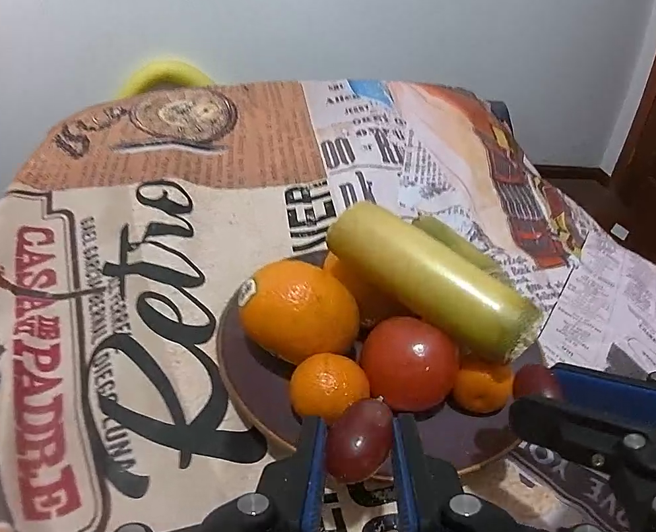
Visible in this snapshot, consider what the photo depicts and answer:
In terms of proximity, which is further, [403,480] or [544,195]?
[544,195]

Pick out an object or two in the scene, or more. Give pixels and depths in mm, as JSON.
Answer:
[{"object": "red grape", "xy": [356, 447], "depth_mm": 106}]

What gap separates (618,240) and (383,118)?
1544 millimetres

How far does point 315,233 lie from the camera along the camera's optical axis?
0.334 meters

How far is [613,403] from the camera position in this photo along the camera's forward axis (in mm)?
116

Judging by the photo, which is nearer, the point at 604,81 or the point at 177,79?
the point at 177,79

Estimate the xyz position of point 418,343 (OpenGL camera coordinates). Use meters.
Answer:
(0.042, -0.036, -0.183)

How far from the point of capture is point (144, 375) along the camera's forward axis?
20.9 cm

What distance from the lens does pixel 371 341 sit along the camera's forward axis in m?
0.192

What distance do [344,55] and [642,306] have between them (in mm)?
1159

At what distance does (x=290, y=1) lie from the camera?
1009 mm

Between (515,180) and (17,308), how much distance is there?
488mm

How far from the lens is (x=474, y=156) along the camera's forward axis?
40.3cm

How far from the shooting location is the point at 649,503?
0.199 feet

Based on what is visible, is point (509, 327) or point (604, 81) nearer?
point (509, 327)

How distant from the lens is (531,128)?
5.154 ft

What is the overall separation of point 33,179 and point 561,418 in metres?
0.448

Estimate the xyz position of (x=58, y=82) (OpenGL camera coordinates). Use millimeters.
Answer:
(-787, 565, -904)
